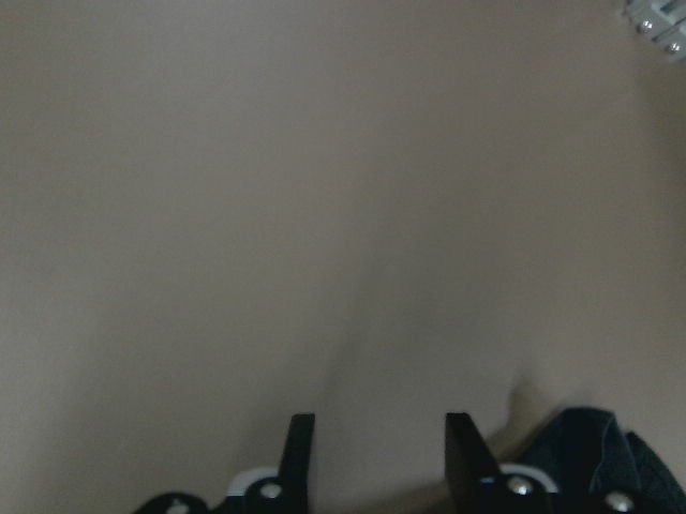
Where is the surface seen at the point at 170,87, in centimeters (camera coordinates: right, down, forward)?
(-8.8, -8.8, 25.5)

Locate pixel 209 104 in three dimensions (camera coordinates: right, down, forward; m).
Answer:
(-0.069, -0.081, 0.259)

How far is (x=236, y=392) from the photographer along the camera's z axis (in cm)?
22.3

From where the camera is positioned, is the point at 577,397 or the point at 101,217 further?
the point at 577,397

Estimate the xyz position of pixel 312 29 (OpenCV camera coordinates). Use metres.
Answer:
(-0.018, -0.134, 0.289)

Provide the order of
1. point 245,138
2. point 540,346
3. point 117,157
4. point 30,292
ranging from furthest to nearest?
point 540,346 > point 245,138 > point 117,157 > point 30,292

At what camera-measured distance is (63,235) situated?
22.2 centimetres

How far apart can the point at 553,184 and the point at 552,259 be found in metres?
0.049

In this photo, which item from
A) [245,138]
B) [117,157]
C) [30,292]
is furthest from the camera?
[245,138]

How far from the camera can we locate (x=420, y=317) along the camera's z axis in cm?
26.1

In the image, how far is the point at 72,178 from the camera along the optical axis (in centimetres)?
22.9

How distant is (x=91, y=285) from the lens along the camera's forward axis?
0.219m

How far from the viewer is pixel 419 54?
0.999 ft

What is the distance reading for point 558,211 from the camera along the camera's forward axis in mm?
307

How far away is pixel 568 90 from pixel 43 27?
1.025ft

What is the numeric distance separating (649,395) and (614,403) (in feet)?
0.089

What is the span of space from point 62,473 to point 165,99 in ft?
0.580

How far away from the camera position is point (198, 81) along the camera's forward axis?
0.260m

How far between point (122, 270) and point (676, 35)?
38.6 cm

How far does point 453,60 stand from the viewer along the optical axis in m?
0.311

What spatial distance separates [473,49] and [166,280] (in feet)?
0.773

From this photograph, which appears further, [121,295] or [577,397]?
[577,397]
